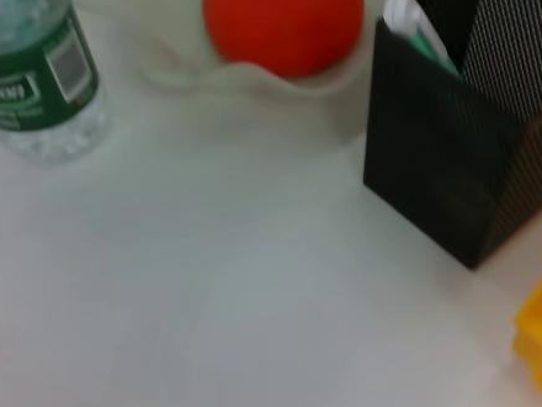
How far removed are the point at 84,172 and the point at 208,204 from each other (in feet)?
0.223

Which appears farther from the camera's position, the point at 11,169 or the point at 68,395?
the point at 11,169

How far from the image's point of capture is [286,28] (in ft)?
1.248

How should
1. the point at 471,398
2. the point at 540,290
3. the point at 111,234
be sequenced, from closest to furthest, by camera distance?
the point at 540,290 → the point at 471,398 → the point at 111,234

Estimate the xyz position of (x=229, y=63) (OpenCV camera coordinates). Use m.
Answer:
(-0.023, -0.078, 0.414)

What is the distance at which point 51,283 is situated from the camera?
353 millimetres

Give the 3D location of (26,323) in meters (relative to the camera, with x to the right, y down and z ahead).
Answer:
(-0.108, 0.053, 0.343)

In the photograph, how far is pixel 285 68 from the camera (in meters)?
0.396

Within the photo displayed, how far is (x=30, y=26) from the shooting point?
32.0 centimetres

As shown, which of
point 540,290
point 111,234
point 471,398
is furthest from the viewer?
point 111,234

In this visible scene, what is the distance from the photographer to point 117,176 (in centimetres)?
38.4

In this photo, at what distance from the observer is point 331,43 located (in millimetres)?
393

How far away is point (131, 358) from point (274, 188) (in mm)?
106

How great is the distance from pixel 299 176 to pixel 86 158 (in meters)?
0.111

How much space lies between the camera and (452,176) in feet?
0.995

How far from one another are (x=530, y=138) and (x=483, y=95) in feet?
0.075

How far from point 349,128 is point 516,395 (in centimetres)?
15.7

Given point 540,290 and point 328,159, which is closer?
point 540,290

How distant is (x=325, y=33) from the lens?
15.26 inches

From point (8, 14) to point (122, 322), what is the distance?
0.459ft

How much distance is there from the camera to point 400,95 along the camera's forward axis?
0.964ft

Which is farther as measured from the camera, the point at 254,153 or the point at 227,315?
the point at 254,153

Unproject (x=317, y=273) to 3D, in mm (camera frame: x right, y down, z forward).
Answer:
(21, 32, 347)
